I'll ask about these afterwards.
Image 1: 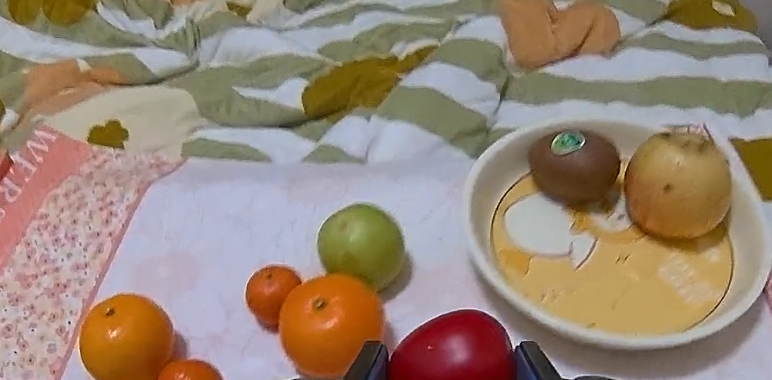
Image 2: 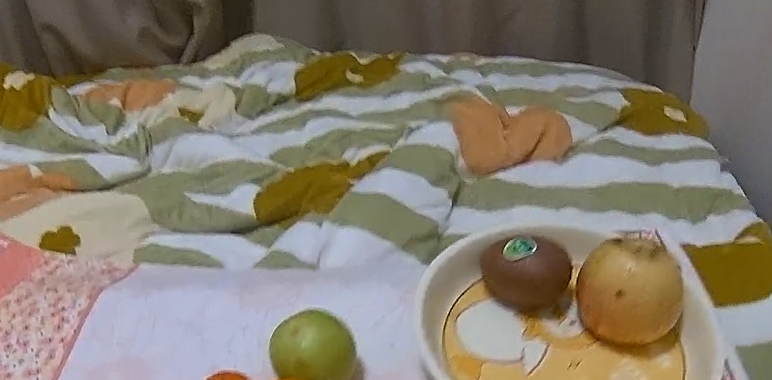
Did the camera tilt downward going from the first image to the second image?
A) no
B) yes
A) no

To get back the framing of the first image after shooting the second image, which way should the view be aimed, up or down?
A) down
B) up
A) down

